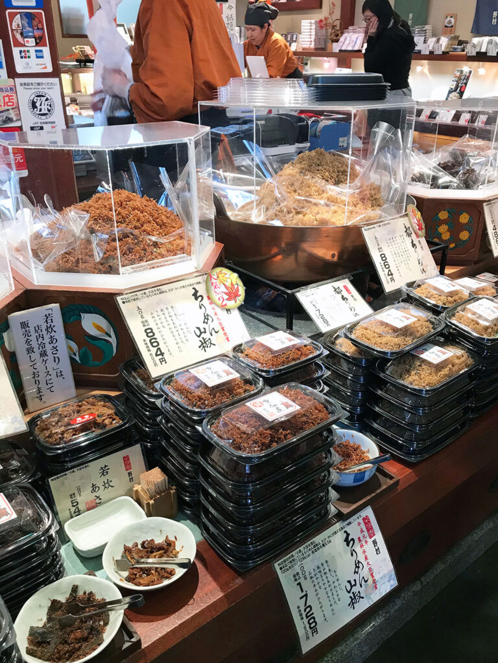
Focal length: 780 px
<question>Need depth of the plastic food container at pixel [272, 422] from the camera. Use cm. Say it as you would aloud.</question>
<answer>one hundred five centimetres</answer>
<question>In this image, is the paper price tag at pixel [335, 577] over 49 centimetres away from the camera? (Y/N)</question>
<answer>Y</answer>
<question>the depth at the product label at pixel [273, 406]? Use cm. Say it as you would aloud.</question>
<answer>one hundred eight centimetres</answer>
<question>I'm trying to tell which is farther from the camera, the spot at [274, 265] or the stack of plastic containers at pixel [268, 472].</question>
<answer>the spot at [274, 265]</answer>
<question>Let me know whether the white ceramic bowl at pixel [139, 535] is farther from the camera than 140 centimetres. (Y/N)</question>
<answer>N</answer>
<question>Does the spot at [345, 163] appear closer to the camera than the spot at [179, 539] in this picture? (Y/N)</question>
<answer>N</answer>
